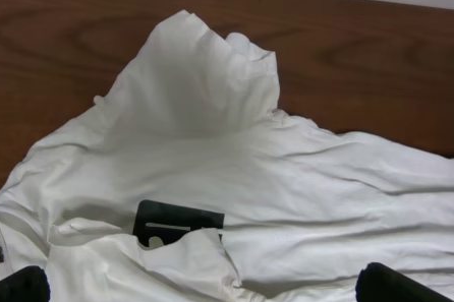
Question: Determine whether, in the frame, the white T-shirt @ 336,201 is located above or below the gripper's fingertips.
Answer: In the frame, the white T-shirt @ 336,201 is above the gripper's fingertips.

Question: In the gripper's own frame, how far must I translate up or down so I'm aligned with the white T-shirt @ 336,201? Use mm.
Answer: It's 123 mm down.

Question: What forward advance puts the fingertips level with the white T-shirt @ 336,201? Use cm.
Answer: 23.7 cm along the approach axis.

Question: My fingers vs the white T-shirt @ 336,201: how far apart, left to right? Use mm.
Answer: Close to 145 mm right.

